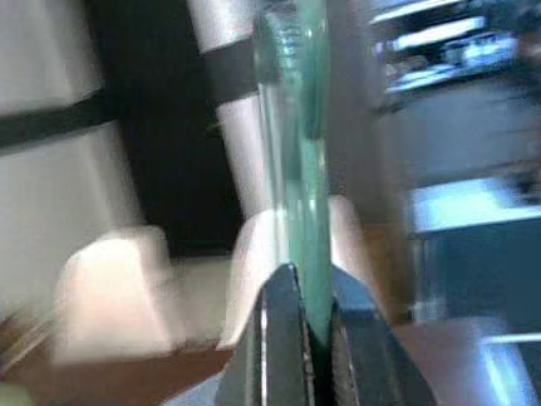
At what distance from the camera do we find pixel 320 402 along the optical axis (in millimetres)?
79

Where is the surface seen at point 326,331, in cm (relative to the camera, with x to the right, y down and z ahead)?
(0.9, 2.1, 8.3)

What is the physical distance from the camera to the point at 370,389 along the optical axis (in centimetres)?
6.9

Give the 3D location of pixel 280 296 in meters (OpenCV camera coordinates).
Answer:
(0.002, 0.015, 0.085)

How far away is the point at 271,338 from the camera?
0.254ft

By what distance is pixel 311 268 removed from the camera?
8.5 centimetres

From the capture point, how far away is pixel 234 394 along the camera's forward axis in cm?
7.3

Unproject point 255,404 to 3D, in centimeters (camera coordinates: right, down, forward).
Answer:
(-0.2, 2.7, 6.9)

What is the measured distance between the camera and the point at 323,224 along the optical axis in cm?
8.7

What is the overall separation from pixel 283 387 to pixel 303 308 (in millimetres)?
17

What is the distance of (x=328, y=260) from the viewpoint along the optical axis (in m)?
0.086

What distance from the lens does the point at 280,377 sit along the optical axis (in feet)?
0.234

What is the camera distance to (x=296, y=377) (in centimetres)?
7.1
